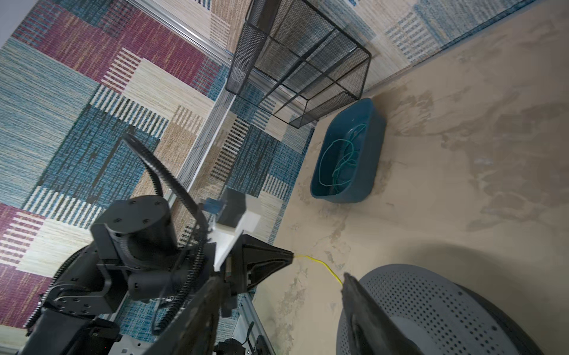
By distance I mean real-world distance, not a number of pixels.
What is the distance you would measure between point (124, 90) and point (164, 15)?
0.273 meters

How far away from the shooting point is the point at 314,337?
0.408 metres

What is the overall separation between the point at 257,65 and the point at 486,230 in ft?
2.431

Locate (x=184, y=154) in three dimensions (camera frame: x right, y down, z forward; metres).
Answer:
(-0.347, -0.069, 0.716)

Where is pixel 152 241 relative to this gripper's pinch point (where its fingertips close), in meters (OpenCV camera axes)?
(-0.137, 0.017, 0.120)

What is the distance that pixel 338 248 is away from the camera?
1.484 feet

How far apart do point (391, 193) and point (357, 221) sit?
0.090 meters

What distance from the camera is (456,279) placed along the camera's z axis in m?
0.254

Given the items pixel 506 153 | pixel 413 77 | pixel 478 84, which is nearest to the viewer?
pixel 506 153

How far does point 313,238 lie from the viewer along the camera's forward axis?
0.547 meters

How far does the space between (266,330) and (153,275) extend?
0.458 metres

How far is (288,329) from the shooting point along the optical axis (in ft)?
1.601

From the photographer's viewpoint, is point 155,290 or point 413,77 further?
point 413,77

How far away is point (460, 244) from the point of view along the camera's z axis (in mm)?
264

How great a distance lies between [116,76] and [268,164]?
0.573 meters

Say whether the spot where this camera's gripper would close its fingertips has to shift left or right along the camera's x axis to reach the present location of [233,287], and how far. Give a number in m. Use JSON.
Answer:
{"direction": "left", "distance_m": 0.055}

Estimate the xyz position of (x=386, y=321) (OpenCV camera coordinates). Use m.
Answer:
(0.035, 0.046, 0.066)

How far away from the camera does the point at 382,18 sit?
1.462 feet

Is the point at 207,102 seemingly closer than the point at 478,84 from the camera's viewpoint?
No

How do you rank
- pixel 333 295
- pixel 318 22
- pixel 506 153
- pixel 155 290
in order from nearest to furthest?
pixel 155 290 → pixel 506 153 → pixel 333 295 → pixel 318 22

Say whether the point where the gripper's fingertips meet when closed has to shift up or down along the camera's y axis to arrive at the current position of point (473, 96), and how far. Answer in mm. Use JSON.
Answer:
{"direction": "up", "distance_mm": 171}

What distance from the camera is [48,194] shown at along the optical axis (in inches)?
22.58

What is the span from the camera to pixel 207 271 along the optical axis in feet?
0.801

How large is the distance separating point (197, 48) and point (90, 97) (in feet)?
1.229

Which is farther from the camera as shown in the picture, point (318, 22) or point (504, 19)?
point (318, 22)

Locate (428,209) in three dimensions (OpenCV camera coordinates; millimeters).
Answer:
(233, 52, 316)

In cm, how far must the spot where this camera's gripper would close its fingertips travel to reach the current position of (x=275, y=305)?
56.8
